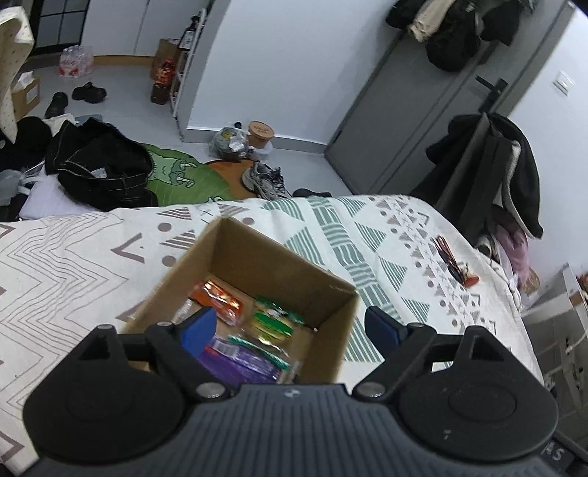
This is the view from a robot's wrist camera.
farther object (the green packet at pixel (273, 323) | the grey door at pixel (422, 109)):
the grey door
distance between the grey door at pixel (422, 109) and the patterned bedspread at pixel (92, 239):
138.5 cm
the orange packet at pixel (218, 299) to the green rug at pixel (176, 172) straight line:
92.0 cm
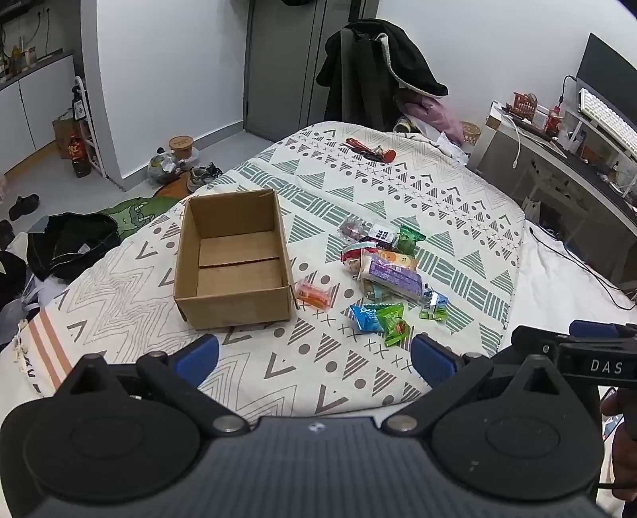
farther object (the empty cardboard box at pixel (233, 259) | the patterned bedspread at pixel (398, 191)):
the patterned bedspread
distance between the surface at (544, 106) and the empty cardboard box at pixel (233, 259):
122.7 cm
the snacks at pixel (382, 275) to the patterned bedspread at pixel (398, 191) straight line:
32.2 cm
